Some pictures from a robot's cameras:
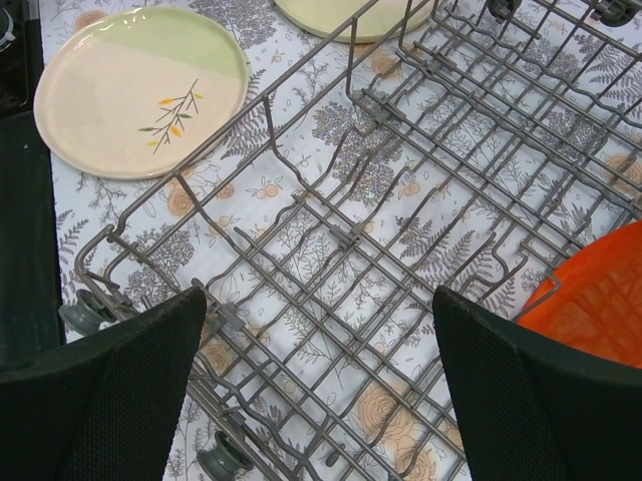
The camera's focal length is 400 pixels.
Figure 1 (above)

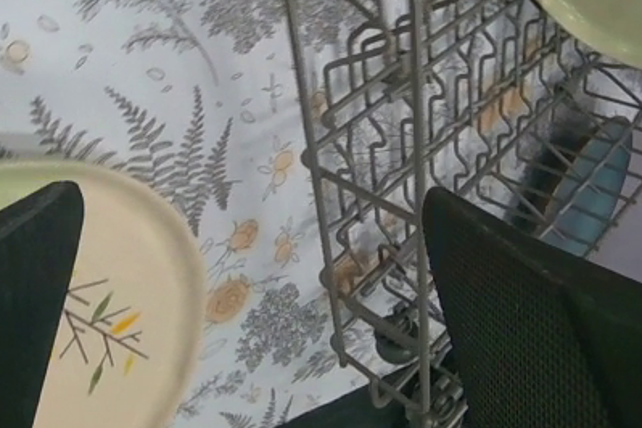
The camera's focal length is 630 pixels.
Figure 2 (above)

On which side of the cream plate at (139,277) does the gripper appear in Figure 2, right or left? Right.
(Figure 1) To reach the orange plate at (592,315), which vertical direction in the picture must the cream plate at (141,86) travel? Down.
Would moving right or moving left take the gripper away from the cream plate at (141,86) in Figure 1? Right.
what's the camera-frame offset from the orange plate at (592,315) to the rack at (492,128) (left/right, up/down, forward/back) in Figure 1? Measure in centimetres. 4.1 centimeters to the left, then 16.7 centimeters up, then 8.2 centimeters forward.
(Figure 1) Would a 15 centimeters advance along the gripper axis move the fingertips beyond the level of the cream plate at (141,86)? No.
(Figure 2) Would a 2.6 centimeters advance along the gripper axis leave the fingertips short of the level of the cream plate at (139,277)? Yes.
